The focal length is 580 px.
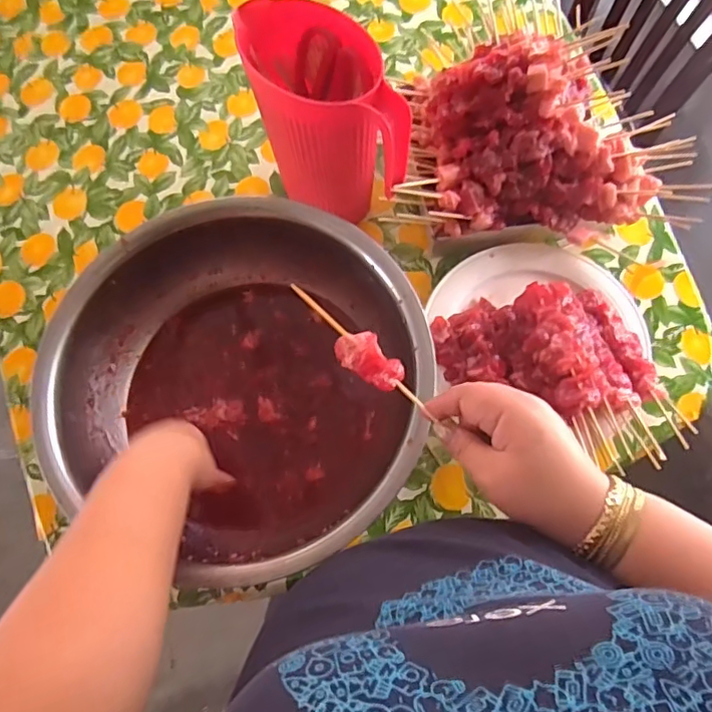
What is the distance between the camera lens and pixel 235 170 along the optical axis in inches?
30.06

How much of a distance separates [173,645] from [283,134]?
1074 mm

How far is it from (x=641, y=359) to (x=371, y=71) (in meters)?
0.399

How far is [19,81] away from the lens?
0.816 meters

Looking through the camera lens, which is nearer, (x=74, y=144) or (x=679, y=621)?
(x=679, y=621)

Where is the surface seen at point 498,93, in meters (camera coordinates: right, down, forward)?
(0.153, -0.280, 0.617)

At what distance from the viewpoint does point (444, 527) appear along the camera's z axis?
1.269 feet

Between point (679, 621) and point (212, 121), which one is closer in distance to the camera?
point (679, 621)

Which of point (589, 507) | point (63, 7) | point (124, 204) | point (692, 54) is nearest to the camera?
point (589, 507)

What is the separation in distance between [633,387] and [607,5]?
35.30 inches

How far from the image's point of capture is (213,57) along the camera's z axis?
82.6 centimetres

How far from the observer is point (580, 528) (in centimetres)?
35.4

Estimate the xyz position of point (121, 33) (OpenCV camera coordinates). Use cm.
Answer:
(-34.3, -47.3, 84.7)

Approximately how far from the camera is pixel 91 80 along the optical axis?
82.0cm

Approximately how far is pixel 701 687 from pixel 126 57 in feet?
3.111

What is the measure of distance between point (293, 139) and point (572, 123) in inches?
11.90

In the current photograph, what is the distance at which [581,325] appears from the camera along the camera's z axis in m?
0.604

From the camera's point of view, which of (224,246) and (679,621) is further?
(224,246)

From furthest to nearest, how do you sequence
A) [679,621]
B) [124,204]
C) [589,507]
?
[124,204] → [589,507] → [679,621]

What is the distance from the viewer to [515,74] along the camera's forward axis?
60.8 centimetres

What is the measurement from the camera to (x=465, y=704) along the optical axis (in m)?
0.205

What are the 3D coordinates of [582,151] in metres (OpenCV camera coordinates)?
(0.246, -0.222, 0.628)

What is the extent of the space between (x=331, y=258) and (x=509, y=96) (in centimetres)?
25.6
